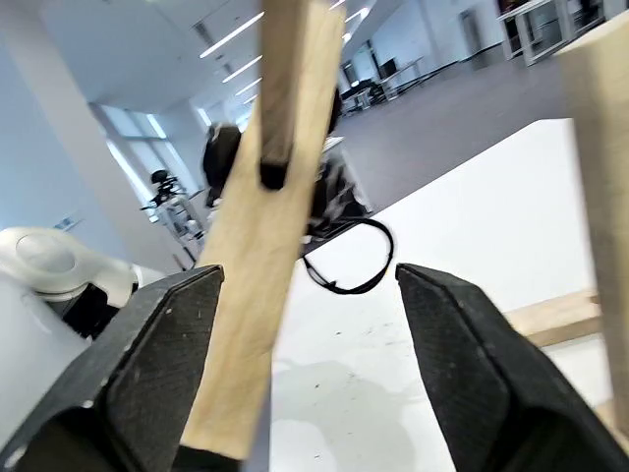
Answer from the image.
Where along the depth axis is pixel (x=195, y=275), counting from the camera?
around 8.4 cm
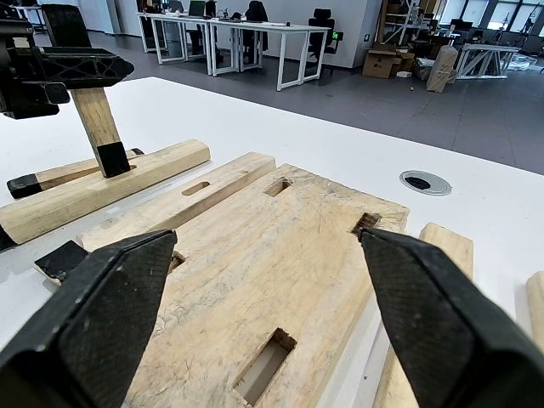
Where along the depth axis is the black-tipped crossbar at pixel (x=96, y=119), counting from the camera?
around 23.1 cm
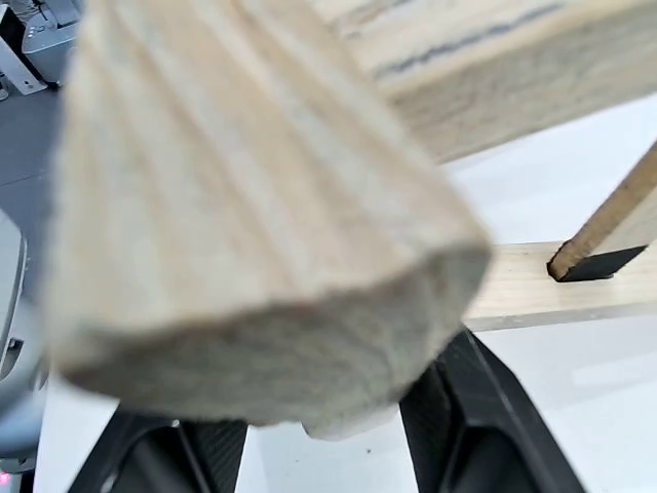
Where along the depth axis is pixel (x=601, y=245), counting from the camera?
around 9.4 cm
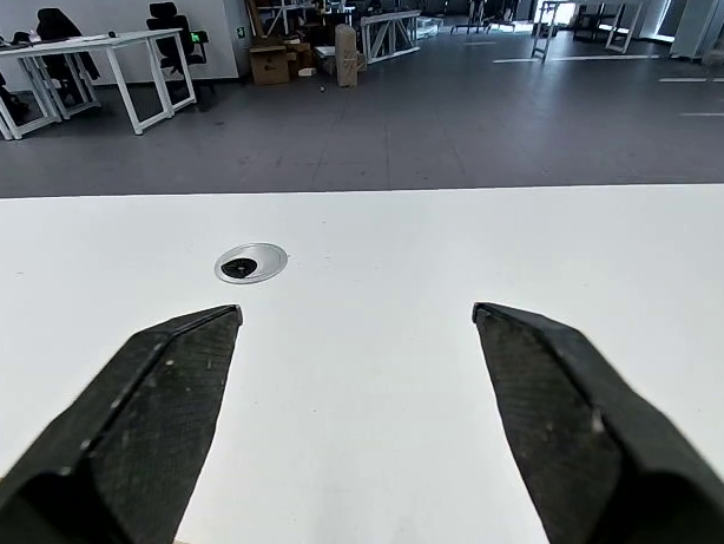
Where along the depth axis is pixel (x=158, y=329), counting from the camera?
around 7.2 cm
